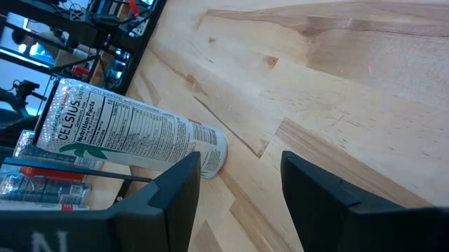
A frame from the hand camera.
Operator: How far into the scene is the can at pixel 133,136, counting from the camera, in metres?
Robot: 0.180 m from the camera.
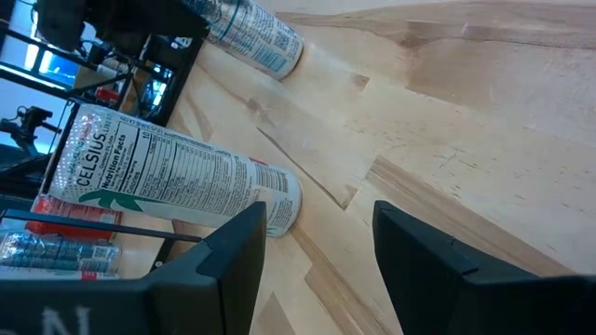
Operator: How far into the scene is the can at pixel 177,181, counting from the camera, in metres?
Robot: 0.180 m from the camera.
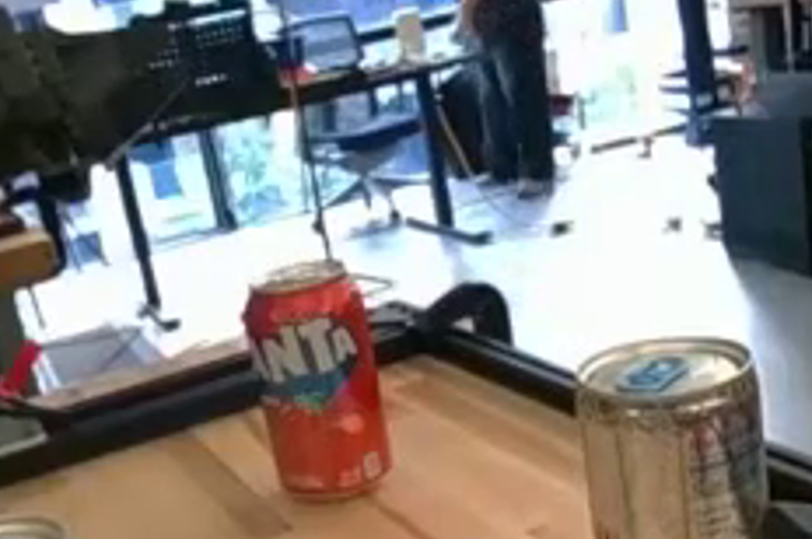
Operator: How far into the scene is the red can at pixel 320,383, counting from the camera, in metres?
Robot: 0.605 m from the camera.
